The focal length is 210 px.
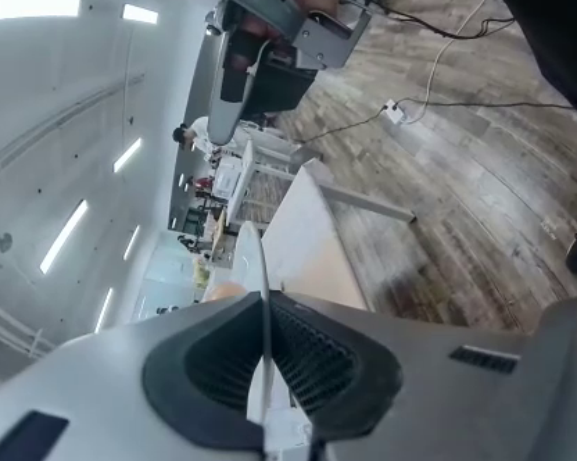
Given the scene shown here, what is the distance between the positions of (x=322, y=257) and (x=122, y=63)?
4867 mm

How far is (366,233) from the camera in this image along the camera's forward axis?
1.442 m

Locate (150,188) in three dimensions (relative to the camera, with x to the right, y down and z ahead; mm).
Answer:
(-3743, -1057, 4855)

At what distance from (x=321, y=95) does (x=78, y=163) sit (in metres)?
4.304

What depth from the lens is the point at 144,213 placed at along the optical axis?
4995 mm

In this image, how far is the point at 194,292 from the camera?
5.500 meters

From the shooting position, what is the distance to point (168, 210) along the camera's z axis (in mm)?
5270

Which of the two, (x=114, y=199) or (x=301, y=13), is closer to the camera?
(x=301, y=13)

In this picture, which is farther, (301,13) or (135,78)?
(135,78)

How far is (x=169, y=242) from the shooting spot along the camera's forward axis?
17.953 ft

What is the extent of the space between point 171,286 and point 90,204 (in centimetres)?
301.7

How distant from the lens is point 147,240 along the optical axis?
518.2 centimetres

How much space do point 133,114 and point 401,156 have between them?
554.6 cm

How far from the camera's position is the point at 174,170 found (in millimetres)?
4924

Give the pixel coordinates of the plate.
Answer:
(260, 286)

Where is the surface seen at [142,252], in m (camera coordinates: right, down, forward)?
(-4.070, 0.745, 5.102)

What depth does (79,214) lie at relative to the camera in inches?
82.77

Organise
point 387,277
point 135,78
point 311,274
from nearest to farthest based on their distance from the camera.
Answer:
point 311,274 → point 387,277 → point 135,78
